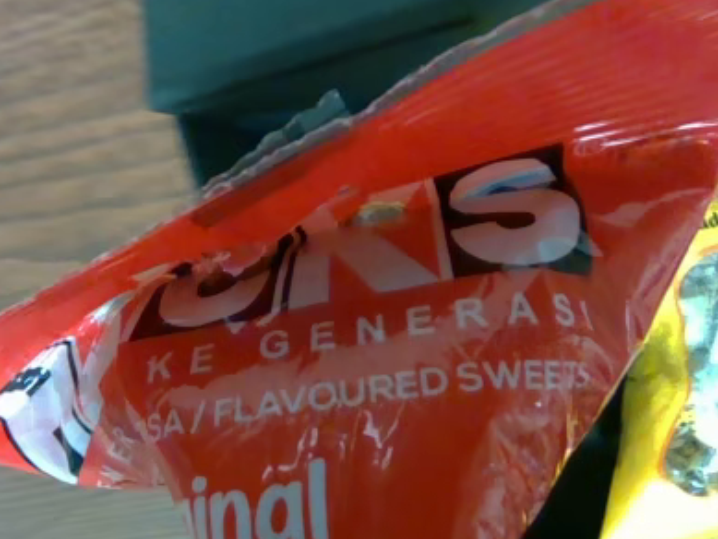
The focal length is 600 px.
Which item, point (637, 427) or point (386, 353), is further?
point (637, 427)

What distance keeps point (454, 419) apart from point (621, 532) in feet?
0.463

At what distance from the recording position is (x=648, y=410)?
6.94 inches

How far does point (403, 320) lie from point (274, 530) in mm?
30

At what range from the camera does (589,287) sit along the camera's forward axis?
0.255ft

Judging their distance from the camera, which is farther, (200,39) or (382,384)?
(200,39)

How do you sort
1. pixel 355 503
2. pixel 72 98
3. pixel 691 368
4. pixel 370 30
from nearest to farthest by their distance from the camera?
1. pixel 355 503
2. pixel 370 30
3. pixel 691 368
4. pixel 72 98

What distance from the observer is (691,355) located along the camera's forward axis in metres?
0.171

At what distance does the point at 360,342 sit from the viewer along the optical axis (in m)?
0.077

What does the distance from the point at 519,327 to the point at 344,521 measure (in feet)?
0.103

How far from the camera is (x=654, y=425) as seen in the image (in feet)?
0.568

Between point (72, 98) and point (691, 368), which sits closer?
point (691, 368)

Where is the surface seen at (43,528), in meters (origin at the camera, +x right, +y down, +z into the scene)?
(-0.146, 0.120, 0.270)

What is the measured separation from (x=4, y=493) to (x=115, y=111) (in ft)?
0.600

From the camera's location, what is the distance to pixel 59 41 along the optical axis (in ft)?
0.751

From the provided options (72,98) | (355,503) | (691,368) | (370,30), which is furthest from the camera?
(72,98)

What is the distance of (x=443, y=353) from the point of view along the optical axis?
0.242ft

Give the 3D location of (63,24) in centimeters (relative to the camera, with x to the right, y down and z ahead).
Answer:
(-11.2, -9.2, 22.8)

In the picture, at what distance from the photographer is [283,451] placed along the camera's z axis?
70 mm

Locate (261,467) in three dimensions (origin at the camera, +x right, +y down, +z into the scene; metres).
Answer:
(-0.012, 0.023, 0.069)

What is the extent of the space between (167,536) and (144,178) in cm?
15.6

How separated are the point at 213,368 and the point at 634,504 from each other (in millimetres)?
148

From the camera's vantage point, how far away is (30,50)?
231mm
